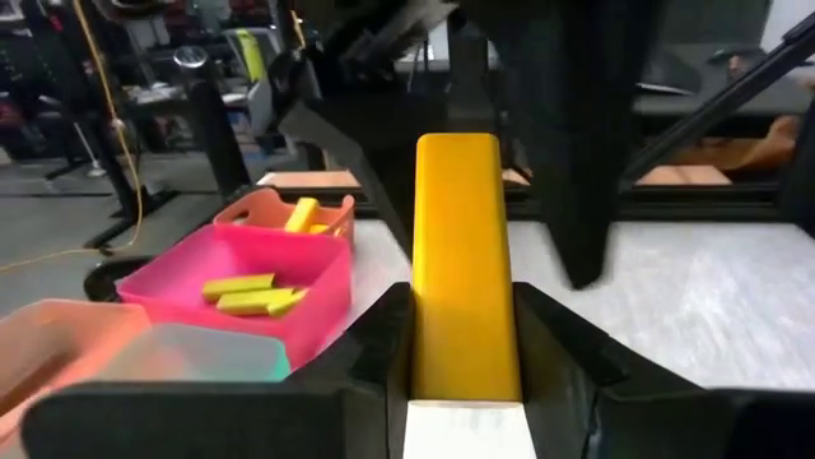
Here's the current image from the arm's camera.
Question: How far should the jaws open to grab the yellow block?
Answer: Approximately 2.4 cm.

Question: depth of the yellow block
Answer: 10.5 cm.

